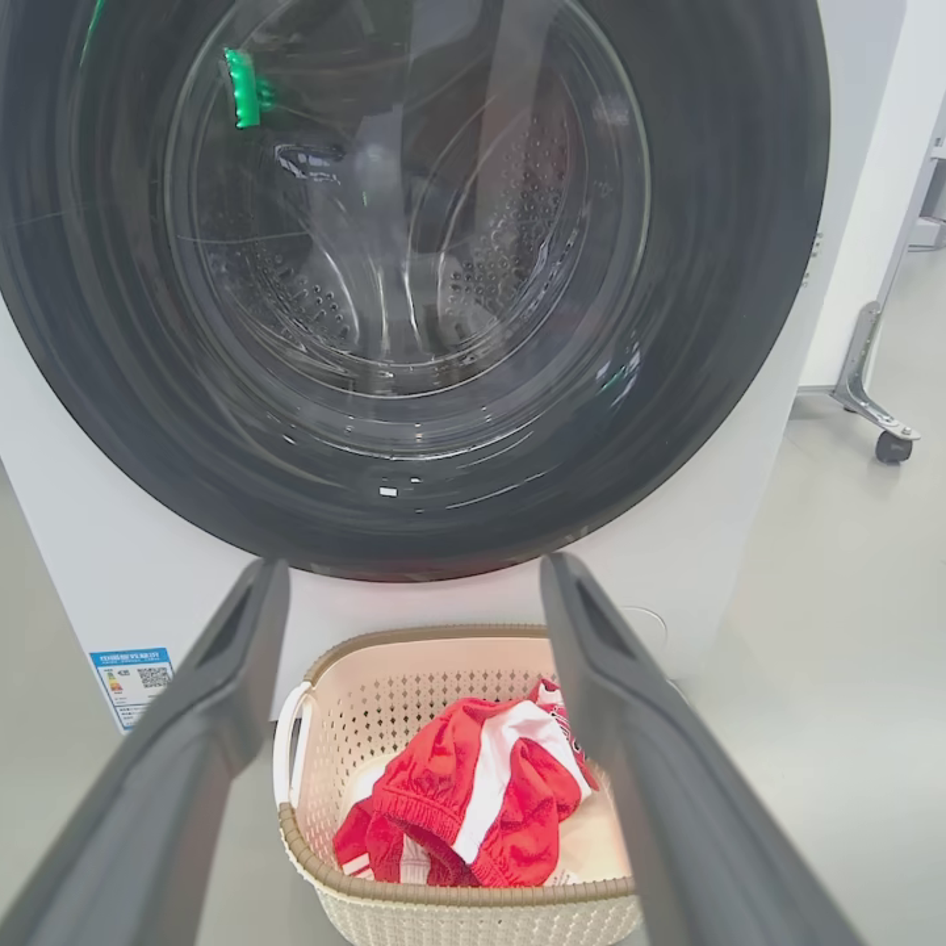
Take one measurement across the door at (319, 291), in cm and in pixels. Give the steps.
Physical size ≈ 47.9 cm
Edge pixels: (1, 291), (796, 291)
Size in pixels = 796 − 1 = 795 px
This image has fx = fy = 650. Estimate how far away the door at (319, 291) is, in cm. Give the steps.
Distance from the camera = focal length × physical size / size in pixels = 650 × 47.9 / 795 = 39.2 cm
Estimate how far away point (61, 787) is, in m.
0.52
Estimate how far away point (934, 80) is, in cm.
90.6
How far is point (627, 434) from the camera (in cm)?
44.2
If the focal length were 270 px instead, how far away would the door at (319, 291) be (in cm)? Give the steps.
Distance from the camera = focal length × physical size / size in pixels = 270 × 47.9 / 795 = 16.3 cm
